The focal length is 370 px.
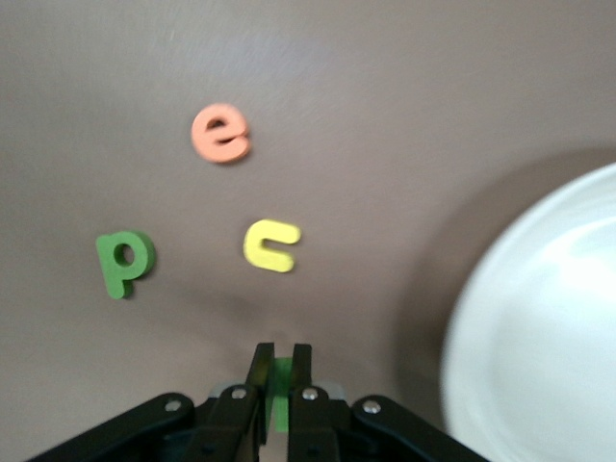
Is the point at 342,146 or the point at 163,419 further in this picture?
the point at 342,146

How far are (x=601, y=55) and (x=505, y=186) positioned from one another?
72 mm

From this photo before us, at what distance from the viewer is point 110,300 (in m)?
0.191

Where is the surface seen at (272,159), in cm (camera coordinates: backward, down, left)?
(-18.1, -3.5, 1.8)

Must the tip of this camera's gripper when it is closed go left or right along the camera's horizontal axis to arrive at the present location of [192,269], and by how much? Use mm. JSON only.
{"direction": "left", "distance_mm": 49}

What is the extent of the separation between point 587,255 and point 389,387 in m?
0.116

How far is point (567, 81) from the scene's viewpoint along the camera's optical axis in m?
0.173

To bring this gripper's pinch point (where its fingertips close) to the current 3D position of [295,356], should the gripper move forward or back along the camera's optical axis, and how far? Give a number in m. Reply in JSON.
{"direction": "back", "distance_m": 0.019}

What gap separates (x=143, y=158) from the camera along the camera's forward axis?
18.2cm

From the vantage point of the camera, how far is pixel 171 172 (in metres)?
0.183

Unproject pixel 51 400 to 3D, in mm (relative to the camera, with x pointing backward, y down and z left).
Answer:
(-199, 91, 140)

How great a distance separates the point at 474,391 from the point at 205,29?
0.710 feet

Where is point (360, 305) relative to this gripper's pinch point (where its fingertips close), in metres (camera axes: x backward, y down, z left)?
(-0.024, -0.023, -0.036)

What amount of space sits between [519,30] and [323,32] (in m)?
0.090

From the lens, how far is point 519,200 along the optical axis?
0.179 m

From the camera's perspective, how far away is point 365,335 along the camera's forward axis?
0.621 feet

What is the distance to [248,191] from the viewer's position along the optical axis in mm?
183

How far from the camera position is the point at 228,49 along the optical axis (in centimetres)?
17.5

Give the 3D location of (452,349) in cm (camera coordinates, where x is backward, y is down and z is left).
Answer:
(-16.0, 5.1, -6.2)

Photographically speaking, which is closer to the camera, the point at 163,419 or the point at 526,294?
the point at 163,419

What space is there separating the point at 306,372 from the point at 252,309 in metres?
0.063

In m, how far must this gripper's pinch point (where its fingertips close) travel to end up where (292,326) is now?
0.029

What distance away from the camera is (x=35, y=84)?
0.179 m

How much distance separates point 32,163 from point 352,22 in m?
0.171
